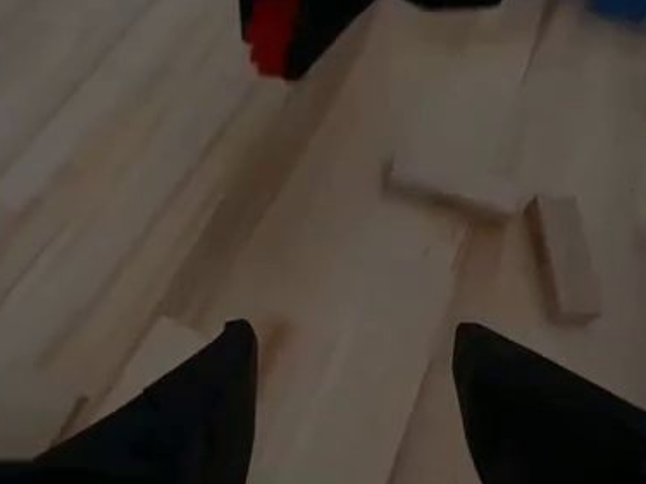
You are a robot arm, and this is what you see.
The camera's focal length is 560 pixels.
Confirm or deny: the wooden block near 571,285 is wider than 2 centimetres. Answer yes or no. Yes
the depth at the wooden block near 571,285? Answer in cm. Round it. 31 centimetres, roughly.
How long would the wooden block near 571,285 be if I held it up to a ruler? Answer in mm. 77 millimetres, roughly.
